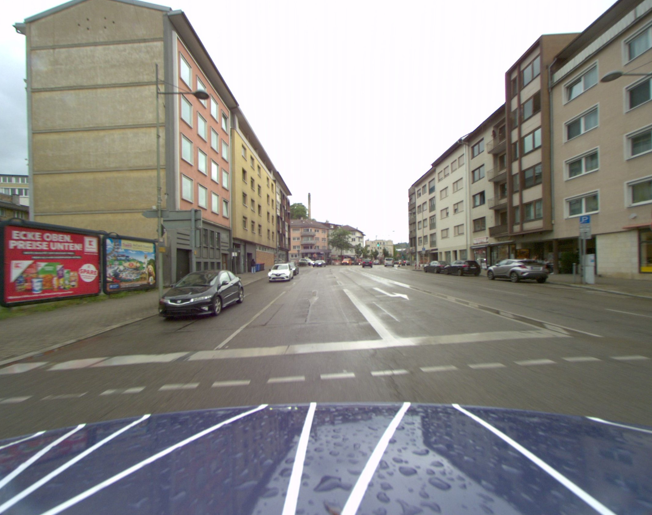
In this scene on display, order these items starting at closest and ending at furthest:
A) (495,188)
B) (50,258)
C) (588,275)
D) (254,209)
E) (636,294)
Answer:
(50,258) → (636,294) → (588,275) → (495,188) → (254,209)

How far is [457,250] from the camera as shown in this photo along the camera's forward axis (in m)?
39.2

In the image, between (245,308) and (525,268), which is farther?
(525,268)

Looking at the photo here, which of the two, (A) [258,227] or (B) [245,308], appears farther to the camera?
(A) [258,227]

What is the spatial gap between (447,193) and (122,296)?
40469 millimetres

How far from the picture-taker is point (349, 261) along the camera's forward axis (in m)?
77.9

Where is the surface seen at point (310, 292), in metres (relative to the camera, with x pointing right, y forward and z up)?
(-0.86, 14.62, -1.89)

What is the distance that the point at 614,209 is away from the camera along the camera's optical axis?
18060 millimetres

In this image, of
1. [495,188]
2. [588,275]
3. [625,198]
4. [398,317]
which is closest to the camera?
[398,317]

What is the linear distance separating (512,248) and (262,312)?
89.6 ft

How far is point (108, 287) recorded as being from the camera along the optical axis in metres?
12.4

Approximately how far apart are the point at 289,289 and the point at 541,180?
22.6 metres

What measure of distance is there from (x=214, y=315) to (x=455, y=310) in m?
7.47

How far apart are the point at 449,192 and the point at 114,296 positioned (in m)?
39.9

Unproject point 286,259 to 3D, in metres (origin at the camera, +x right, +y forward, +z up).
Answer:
(-8.98, 60.58, -0.43)

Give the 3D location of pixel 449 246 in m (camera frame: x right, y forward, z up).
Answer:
(17.25, 40.11, 1.41)

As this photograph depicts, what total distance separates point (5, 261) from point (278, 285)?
1358cm

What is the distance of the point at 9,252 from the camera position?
8.55 metres

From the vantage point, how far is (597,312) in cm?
826

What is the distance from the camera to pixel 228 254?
2776cm

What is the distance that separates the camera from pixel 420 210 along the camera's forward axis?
52.1 meters

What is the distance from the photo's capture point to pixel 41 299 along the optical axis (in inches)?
372

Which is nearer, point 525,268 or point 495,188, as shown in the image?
point 525,268
